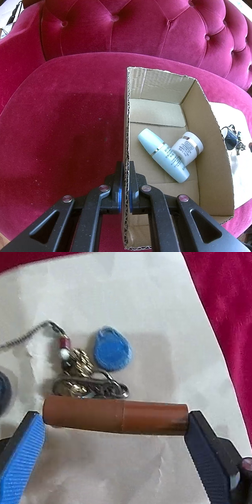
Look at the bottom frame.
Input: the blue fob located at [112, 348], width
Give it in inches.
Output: 1.1 in
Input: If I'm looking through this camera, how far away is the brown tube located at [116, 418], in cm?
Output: 11.2 cm
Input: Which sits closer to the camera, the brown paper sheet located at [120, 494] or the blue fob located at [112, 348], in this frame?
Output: The brown paper sheet
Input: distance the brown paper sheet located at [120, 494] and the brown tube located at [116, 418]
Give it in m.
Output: 0.063 m
